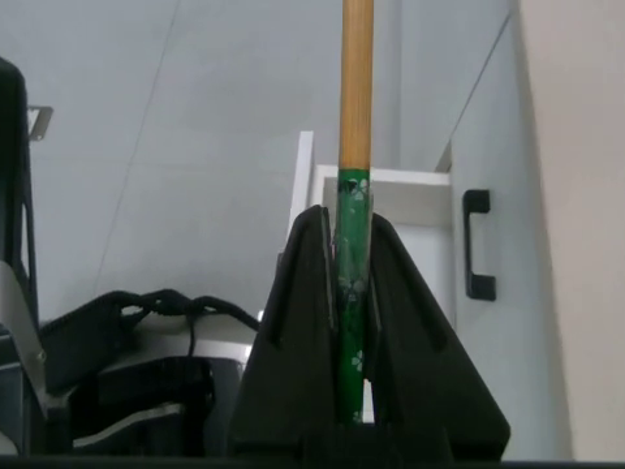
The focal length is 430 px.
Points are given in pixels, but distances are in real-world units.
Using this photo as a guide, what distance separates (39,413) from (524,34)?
47.8 centimetres

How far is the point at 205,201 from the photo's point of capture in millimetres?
1124

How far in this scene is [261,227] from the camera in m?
1.08

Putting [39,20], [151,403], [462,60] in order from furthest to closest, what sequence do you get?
[39,20], [151,403], [462,60]

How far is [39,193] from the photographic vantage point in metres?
1.19

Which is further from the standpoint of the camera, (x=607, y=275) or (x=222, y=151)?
(x=222, y=151)

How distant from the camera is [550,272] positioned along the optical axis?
0.25 meters

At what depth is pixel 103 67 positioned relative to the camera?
132.8 cm

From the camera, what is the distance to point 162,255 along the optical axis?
1.08 meters

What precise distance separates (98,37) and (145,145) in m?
0.48

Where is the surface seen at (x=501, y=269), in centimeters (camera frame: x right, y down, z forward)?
(15.4, 2.8, 34.7)

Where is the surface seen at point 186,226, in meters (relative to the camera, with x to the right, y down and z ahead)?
(-0.327, -0.023, 1.105)

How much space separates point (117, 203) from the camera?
1.15 metres

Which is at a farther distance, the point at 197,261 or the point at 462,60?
the point at 197,261

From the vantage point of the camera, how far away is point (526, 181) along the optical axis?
0.28 meters

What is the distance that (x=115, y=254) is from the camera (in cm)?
110.0

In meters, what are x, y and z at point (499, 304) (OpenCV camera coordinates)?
(0.151, 0.056, 0.346)

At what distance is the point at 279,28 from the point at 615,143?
121.8 cm

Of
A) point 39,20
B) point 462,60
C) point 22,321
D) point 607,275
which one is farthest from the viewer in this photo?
point 39,20

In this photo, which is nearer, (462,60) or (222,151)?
(462,60)

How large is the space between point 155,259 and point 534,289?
965 mm

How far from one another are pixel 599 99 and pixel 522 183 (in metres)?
0.07

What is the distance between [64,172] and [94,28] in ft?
1.78
